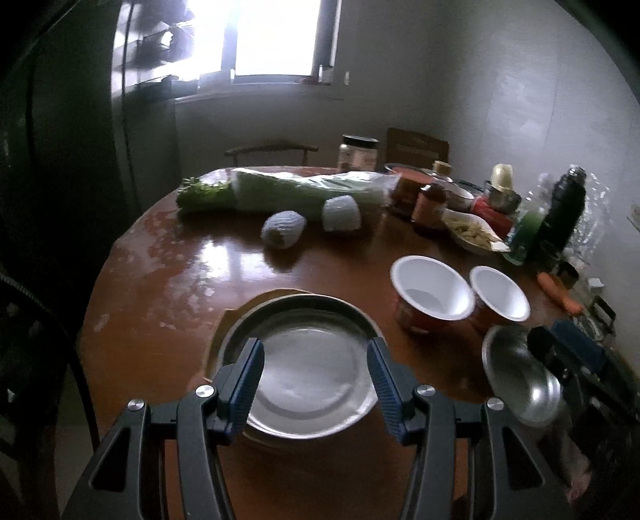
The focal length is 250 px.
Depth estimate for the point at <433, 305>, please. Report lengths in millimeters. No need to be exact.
310

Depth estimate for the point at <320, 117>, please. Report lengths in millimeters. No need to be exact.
1151

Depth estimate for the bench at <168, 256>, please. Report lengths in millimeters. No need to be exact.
337

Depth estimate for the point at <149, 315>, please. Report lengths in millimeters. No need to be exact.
250

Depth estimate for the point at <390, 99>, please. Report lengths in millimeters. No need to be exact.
1104

